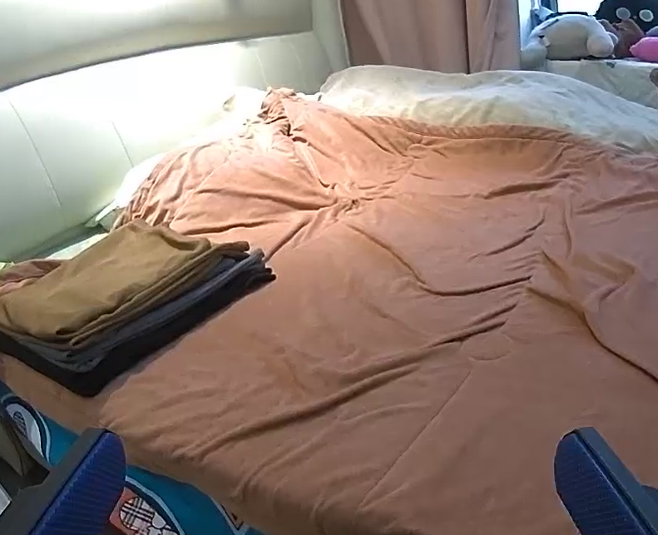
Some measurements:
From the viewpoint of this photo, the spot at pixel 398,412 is 0.39m away.
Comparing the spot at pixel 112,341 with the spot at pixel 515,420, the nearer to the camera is the spot at pixel 515,420.
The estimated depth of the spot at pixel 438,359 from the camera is 0.44m.
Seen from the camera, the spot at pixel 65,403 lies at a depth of 0.47m.
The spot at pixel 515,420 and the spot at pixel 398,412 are 0.09m apart.
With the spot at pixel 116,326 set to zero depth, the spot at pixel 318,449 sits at -0.14m.
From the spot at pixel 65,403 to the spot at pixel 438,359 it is 0.36m.
